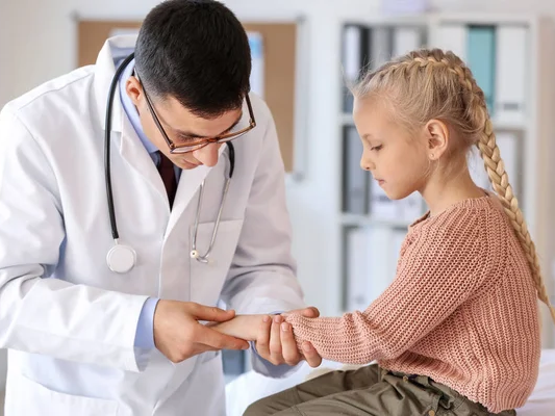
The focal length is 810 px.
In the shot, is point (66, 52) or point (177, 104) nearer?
point (177, 104)

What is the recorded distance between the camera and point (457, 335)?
1303mm

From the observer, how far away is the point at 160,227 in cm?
149

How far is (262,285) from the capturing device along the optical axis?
64.0 inches

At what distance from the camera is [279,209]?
171 centimetres

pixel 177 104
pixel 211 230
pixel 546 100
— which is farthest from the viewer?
pixel 546 100

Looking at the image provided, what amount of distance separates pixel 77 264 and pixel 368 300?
87.9 inches

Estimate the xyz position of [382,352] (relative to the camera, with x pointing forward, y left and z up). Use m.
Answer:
(1.31, -0.17, -0.23)

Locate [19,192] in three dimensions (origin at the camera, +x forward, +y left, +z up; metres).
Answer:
(1.39, 0.45, 0.03)

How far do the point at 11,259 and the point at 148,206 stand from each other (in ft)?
0.84

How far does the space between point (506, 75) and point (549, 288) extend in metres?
1.05

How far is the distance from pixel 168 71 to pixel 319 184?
2514 mm

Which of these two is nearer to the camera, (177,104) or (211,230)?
(177,104)

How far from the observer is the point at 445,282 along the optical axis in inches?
50.4

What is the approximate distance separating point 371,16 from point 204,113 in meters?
2.21

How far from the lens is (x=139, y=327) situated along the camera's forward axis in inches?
53.3

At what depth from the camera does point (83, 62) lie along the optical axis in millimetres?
3755

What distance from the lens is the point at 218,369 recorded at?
1663 millimetres

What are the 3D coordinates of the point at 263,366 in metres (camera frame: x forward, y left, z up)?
(1.62, 0.03, -0.32)

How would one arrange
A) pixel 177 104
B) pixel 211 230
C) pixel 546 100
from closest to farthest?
pixel 177 104
pixel 211 230
pixel 546 100

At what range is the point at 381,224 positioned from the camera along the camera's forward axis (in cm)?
344

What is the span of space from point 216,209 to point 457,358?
55cm

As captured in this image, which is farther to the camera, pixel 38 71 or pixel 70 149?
pixel 38 71
